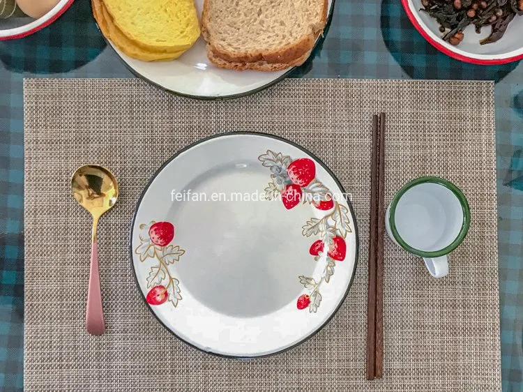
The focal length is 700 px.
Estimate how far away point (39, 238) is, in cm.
66.8
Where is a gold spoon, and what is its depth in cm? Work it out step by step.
Location: (97, 204)
Edges: (95, 164), (95, 333)
Apparent size = 333 − 164 = 169 px
Physical size ≈ 16.0 cm
Distance = focal length × physical size / apparent size = 700 × 16.0 / 169 = 66.3 cm
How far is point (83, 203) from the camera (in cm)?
66.3
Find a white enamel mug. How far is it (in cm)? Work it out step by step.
Location: (429, 220)
Edges: (421, 177), (438, 277)
Apparent size = √((438 − 421)² + (277 − 177)²) = 101 px
Physical size ≈ 9.3 cm
Distance = focal length × physical size / apparent size = 700 × 9.3 / 101 = 64.5 cm
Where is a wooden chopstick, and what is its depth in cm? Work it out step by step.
Location: (375, 253)
Edges: (373, 379), (381, 113)
Apparent size = √((381 − 373)² + (379 − 113)²) = 266 px
Physical size ≈ 25.2 cm
Distance = focal length × physical size / apparent size = 700 × 25.2 / 266 = 66.3 cm
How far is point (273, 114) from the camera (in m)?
0.674
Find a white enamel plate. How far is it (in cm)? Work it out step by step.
Location: (243, 245)
Edges: (130, 241), (356, 245)
Apparent size = √((356 − 130)² + (245 − 241)²) = 226 px
Physical size ≈ 21.3 cm
Distance = focal length × physical size / apparent size = 700 × 21.3 / 226 = 66.0 cm
